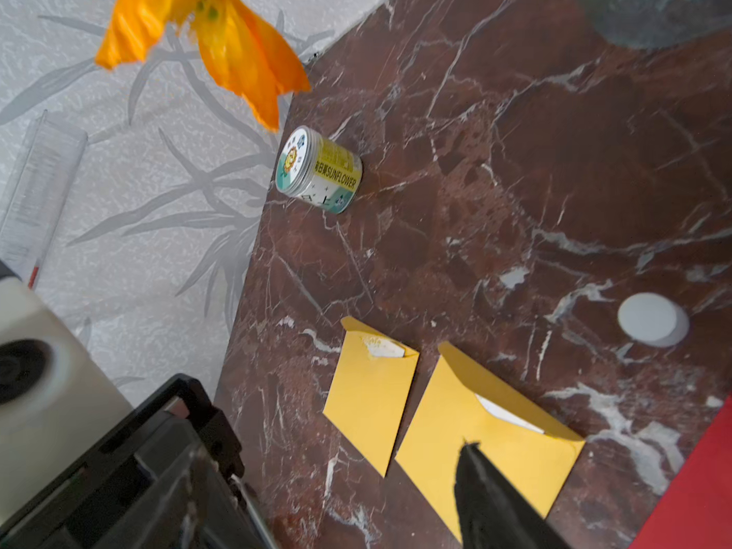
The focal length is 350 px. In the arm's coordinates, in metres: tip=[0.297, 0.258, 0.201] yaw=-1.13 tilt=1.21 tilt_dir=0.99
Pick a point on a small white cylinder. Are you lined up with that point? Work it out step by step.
Small white cylinder: at (652, 318)
Where the gripper would land if lowered straight down: (610, 455)
Gap right in the image ≈ 0.043 m
Gap up in the image ≈ 0.059 m
Image right, in the arm's axes = (cos(yaw), sin(yaw)) = (cos(-1.13), sin(-1.13)) = (0.427, -0.904)
Image up, in the arm's axes = (-sin(yaw), cos(yaw)) = (0.904, 0.427)
Move = gap right × image right + gap up × image up = 0.043 × (0.427, -0.904) + 0.059 × (0.904, 0.427) = (0.072, -0.014) m
Goal = tip + move = (0.297, 0.258) + (0.072, -0.014) = (0.369, 0.244) m
Length of the move = √(0.072² + (-0.014)²) = 0.073 m
Lined up (within 0.02 m)? 0.073 ≥ 0.02, so no
